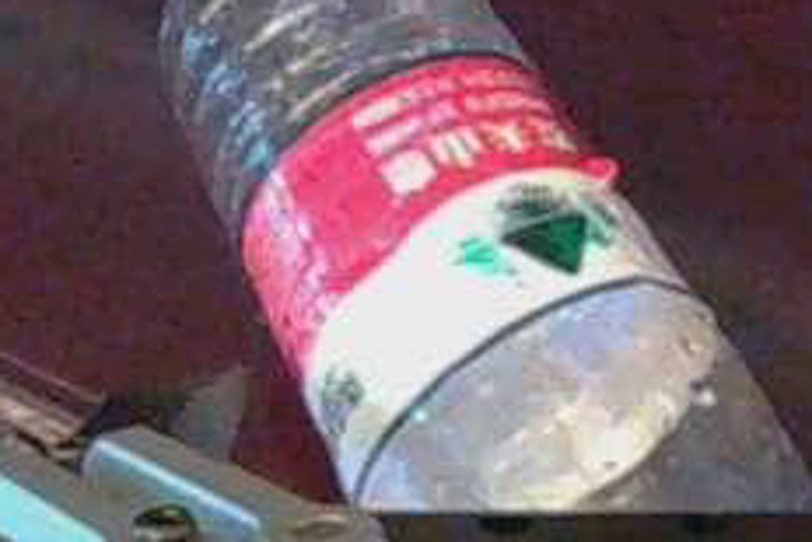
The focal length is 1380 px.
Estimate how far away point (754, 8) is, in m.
0.350
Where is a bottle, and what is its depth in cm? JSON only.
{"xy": [495, 340], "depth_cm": 19.8}
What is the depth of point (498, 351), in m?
0.197
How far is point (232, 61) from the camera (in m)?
0.252
